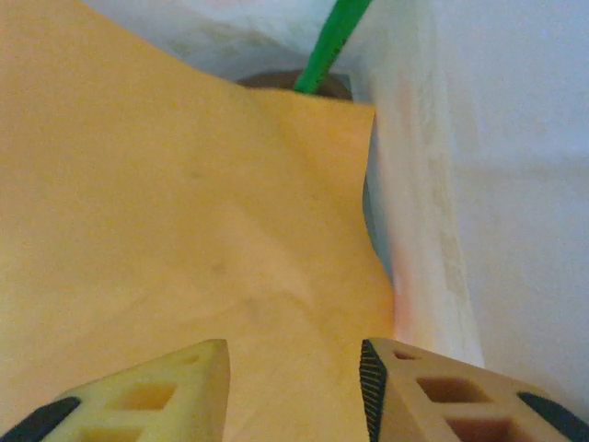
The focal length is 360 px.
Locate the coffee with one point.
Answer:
(267, 85)

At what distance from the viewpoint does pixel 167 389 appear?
0.229ft

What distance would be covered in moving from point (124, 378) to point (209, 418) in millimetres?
19

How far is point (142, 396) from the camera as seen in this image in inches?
2.80

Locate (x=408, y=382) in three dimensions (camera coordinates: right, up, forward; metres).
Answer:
(0.022, -0.030, 0.067)

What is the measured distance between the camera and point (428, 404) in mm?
60

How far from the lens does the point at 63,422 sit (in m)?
0.057

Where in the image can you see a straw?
[331,41]

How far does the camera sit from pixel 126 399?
6.8 centimetres

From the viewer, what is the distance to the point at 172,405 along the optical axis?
2.41 inches

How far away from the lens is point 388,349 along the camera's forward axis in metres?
0.081

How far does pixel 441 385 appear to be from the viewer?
0.233ft

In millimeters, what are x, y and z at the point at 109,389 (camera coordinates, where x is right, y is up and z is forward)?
(-33, -31, 66)
